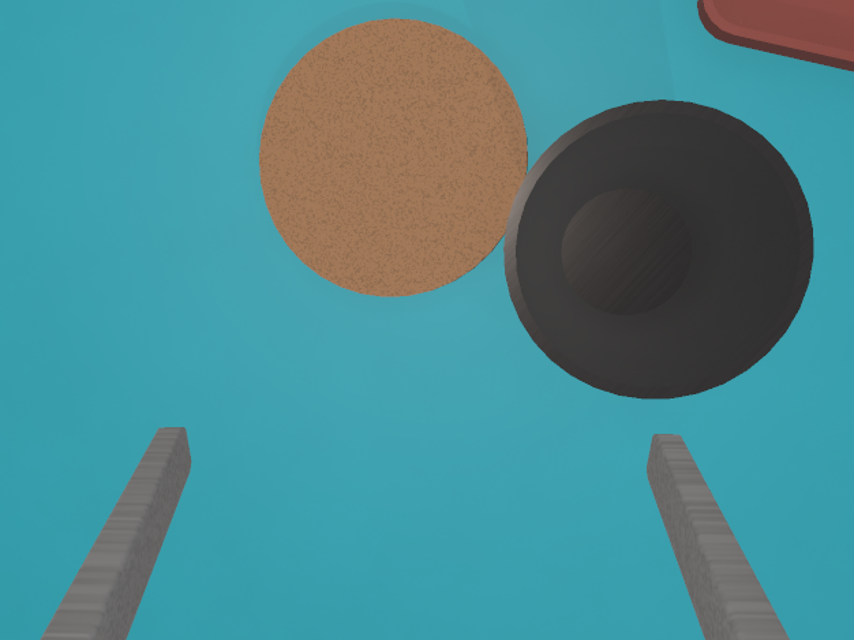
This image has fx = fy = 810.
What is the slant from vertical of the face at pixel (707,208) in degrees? 7
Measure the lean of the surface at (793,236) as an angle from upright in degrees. 8
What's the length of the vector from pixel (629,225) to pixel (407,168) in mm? 83
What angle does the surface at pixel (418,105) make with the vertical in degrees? 90
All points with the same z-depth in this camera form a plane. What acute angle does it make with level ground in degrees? 11
